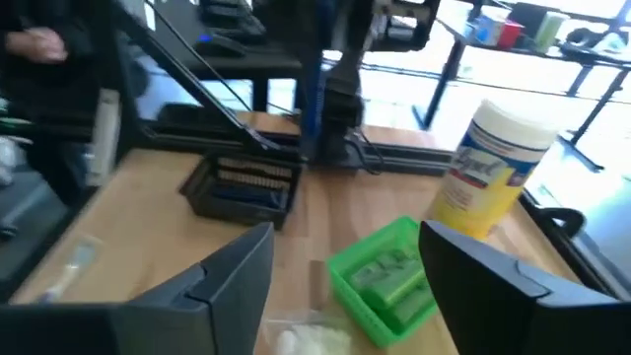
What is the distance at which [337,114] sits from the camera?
54.4cm

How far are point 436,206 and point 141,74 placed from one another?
52.9 cm

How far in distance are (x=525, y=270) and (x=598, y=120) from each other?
3.629 m

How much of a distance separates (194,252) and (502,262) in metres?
0.401

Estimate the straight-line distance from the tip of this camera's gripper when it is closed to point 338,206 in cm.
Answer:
41.2

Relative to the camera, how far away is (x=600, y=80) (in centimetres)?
314.2

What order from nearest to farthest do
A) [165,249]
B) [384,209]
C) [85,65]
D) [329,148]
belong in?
1. [165,249]
2. [384,209]
3. [329,148]
4. [85,65]

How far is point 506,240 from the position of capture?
1.689 ft

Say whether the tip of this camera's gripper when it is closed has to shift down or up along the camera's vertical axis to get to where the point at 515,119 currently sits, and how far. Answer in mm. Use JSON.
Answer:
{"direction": "up", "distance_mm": 89}

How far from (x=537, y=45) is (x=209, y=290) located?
2485 millimetres

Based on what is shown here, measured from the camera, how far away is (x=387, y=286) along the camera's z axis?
1.178 feet

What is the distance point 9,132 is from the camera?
0.546 metres

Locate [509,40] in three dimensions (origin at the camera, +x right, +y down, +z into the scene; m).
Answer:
(1.117, -0.824, 1.907)

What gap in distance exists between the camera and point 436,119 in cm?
267.4

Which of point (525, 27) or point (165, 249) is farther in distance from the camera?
point (525, 27)

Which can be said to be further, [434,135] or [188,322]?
[434,135]

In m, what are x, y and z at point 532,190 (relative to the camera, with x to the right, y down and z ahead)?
(0.397, 0.023, 0.602)

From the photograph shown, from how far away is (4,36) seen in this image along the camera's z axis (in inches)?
38.74

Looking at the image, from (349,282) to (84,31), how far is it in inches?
52.68

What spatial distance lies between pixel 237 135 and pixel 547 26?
2186 mm

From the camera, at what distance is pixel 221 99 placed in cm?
52.9

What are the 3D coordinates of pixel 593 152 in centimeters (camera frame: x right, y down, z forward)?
(224.9, -21.8, 264.7)

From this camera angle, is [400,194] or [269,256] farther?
[400,194]

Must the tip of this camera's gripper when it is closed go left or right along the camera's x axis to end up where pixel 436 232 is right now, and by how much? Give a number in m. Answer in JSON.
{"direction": "right", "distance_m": 0.023}

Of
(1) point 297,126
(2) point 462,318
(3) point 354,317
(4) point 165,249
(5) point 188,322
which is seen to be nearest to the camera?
(5) point 188,322

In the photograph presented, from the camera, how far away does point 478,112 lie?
0.416 m

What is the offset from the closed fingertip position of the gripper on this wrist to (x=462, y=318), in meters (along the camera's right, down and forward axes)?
(0.025, 0.017, -0.028)
